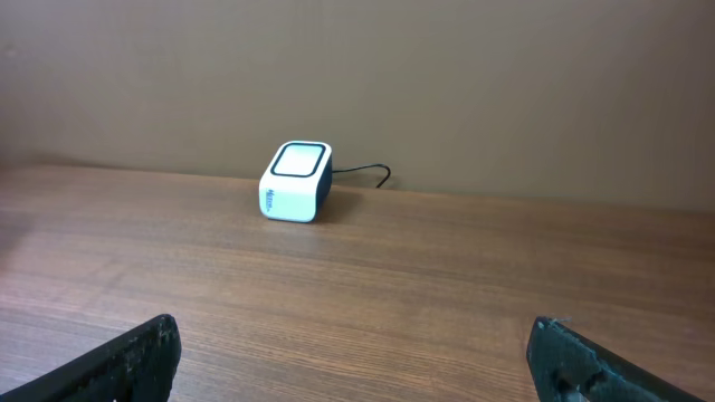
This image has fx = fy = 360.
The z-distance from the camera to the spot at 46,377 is 6 cm.
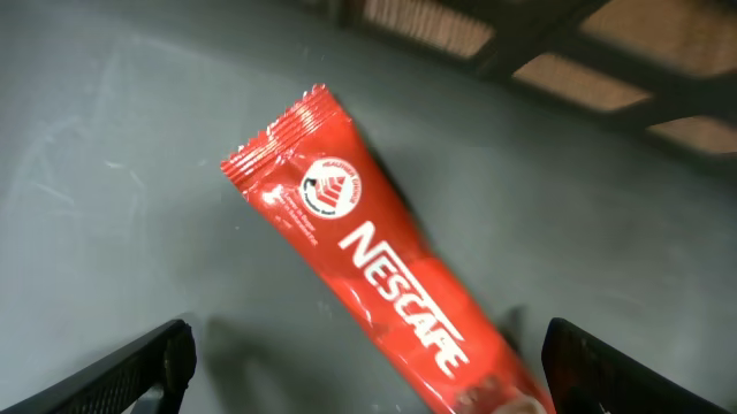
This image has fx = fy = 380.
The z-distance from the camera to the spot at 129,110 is 10 cm.
